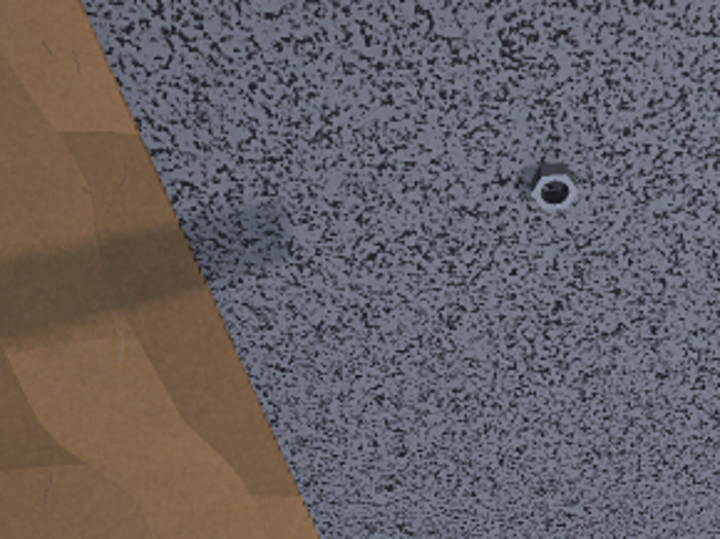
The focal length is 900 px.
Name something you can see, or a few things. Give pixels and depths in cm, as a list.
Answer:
- nut [559, 194]: 20.7 cm

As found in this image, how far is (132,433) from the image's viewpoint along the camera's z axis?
273 mm

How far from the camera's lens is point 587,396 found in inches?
10.01

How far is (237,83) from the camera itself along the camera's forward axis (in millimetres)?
199

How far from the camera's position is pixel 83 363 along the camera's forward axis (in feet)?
0.839

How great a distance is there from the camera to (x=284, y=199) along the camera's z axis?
21.7 cm

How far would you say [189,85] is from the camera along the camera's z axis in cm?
20.0
